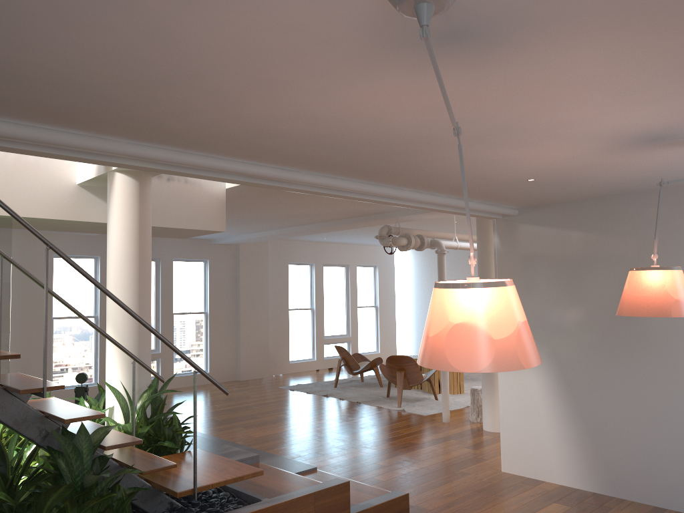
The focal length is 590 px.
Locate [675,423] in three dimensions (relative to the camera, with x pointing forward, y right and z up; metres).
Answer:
(4.30, 2.42, -1.21)

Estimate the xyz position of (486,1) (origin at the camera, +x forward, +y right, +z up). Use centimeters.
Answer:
(153, 37, 66)

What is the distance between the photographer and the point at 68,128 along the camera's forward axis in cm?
260

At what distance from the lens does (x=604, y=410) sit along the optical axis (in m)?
4.67

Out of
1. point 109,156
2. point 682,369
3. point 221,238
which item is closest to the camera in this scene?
point 109,156

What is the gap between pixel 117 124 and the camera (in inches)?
101

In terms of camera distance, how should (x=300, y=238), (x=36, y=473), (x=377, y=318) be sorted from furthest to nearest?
1. (x=377, y=318)
2. (x=300, y=238)
3. (x=36, y=473)

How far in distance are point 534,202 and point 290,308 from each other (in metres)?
8.34

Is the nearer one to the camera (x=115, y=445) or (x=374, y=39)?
(x=374, y=39)

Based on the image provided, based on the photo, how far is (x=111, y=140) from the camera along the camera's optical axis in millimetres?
2759

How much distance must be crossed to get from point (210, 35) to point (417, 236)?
592cm

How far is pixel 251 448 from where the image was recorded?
5.68 m

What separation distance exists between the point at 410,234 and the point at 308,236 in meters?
4.64

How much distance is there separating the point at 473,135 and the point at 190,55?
1.48 m

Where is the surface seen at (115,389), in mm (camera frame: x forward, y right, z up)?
(4256, -1629, -953)

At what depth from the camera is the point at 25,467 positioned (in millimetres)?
3256

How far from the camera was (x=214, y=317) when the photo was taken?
11260mm

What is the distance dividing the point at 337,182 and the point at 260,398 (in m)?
6.40

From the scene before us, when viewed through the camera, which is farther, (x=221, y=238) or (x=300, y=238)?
(x=300, y=238)

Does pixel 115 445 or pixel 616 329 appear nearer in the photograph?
pixel 115 445

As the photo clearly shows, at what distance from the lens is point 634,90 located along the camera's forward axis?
2240 millimetres

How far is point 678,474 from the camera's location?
4272 millimetres

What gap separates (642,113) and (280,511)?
285 centimetres
